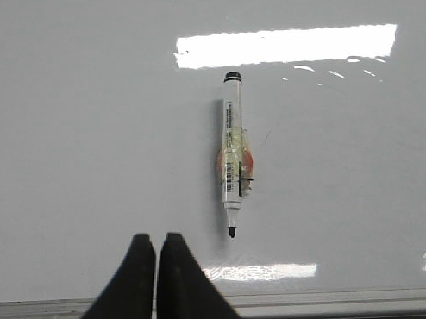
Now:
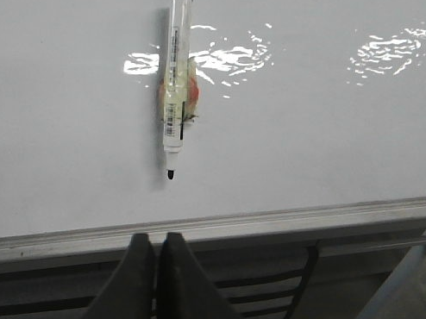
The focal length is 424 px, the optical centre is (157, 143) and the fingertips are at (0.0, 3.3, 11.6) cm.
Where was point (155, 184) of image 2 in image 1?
[217, 251]
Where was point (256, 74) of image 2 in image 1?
[304, 152]
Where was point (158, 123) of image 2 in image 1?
[217, 191]
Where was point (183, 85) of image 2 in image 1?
[238, 147]
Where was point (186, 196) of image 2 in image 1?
[249, 264]
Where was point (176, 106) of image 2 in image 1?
[233, 164]
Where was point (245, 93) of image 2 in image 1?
[295, 168]
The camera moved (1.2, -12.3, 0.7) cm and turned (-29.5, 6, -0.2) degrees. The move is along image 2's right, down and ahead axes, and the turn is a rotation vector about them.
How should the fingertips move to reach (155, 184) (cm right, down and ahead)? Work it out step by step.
In image 1: (217, 251)
Lens distortion: small
Corrected for the turn = (217, 251) rotated by (29.5, -6, 0.2) degrees = (171, 28)
Shift in y = 28 - 184 = -156 px
Pixels from centre = 28 - 143 = -115 px
Depth = (focal length * move down - pixels from centre * move ahead) / shift = (424 * (-12.3) - (-115) * 0.7) / (-156) = (-5215.2 - (-80.5)) / (-156) = -5134.7 / (-156) = 32.9 cm
Right of the camera = (x - centre x) * depth / focal length = (155 - 157) * 32.9 / 424 = -0.2 cm
Down from the camera = (y - centre y) * depth / focal length = (184 - 143) * 32.9 / 424 = 3.2 cm
Offset = (right, down, depth) - fingertips = (-0.2, 3.2, 32.9) - (0.0, 3.3, 11.6) = (-0.2, -0.1, 21.3) cm
Would closing now pinch that exact spot? no
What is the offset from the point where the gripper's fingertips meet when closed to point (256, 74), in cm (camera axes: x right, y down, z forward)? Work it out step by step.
In image 1: (304, 152)
Lens distortion: small
Corrected for the turn = (304, 152) rotated by (29.5, -6, 0.2) degrees = (271, -81)
Shift in y = -81 - 74 = -155 px
Pixels from centre = -81 - 143 = -224 px
Depth = (focal length * move down - pixels from centre * move ahead) / shift = (424 * (-12.3) - (-224) * 0.7) / (-155) = (-5215.2 - (-156.8)) / (-155) = -5058.4 / (-155) = 32.6 cm
Right of the camera = (x - centre x) * depth / focal length = (256 - 157) * 32.6 / 424 = 7.6 cm
Down from the camera = (y - centre y) * depth / focal length = (74 - 143) * 32.6 / 424 = -5.3 cm
Offset = (right, down, depth) - fingertips = (7.6, -5.3, 32.6) - (0.0, 3.3, 11.6) = (7.6, -8.6, 21.0) cm
Would closing now pinch that exact spot? no
